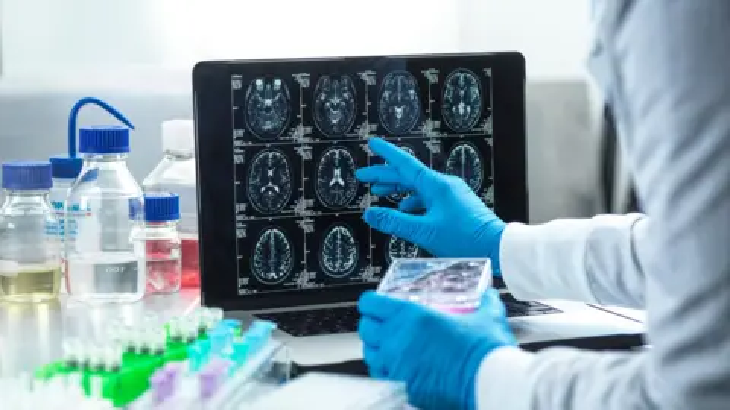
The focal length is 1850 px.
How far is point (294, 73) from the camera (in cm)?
179.9
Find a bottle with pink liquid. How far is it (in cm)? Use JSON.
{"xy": [183, 187], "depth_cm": 193.8}
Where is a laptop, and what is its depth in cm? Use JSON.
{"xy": [321, 198], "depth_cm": 181.1}
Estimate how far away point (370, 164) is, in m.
1.823
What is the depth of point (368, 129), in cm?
182.3
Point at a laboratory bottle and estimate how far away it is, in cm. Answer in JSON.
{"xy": [104, 222], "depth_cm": 186.8}
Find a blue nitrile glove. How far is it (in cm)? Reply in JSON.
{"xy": [438, 202], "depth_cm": 177.8}
